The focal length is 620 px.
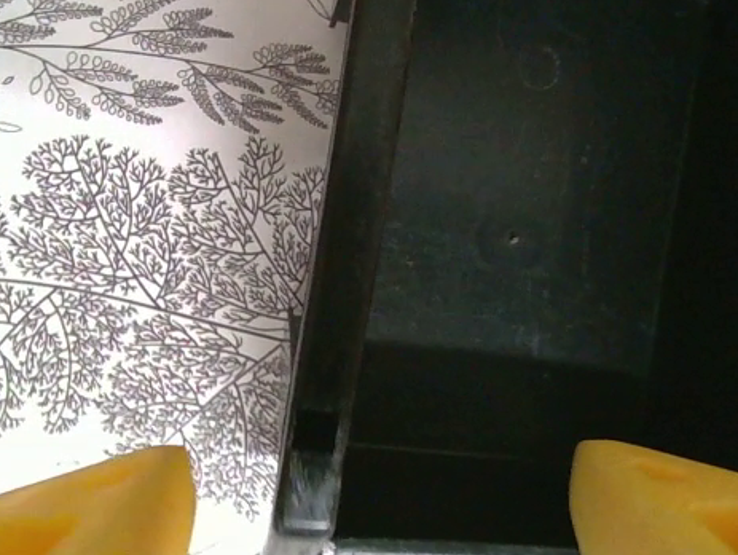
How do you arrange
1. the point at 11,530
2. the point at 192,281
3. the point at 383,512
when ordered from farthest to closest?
the point at 192,281 > the point at 383,512 > the point at 11,530

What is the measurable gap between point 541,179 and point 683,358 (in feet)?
0.215

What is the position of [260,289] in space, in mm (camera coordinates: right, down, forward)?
(-30, 3, 173)

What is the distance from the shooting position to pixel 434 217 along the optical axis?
0.175 meters

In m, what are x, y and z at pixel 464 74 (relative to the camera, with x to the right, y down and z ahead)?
(0.027, -0.057, 0.171)

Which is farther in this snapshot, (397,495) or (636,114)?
(636,114)

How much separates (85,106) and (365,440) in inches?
4.68

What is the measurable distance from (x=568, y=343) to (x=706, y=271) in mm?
43

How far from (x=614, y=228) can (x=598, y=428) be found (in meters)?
0.060

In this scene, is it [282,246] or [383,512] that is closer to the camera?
[383,512]

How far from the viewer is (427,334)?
17.9cm

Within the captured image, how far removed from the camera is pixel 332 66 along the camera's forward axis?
16.8 centimetres

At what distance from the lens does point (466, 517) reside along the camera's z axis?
0.506 ft

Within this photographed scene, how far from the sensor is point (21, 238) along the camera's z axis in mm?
163

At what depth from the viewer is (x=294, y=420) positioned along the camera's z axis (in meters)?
0.097

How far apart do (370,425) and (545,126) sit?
9.9 centimetres

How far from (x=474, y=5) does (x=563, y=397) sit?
0.383 ft

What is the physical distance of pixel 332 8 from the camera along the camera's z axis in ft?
0.546

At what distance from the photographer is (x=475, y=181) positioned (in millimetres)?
175

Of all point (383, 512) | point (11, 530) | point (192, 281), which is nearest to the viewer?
point (11, 530)

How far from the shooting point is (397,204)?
0.569 feet

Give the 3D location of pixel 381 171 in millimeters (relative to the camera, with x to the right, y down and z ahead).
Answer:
(2, -16, 94)

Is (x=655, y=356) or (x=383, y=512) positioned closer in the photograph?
(x=383, y=512)
